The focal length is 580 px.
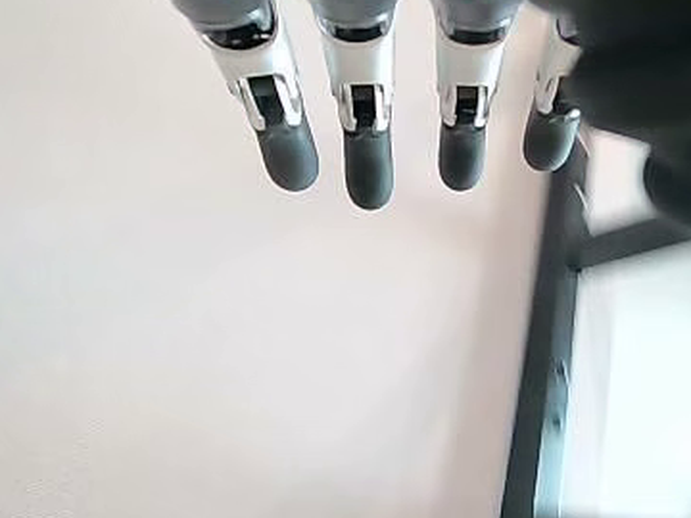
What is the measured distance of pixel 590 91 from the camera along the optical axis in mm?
65

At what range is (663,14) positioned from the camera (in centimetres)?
5.5

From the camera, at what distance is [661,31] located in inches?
2.21

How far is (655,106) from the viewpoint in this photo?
0.200 ft

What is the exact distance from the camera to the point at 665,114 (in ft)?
0.199
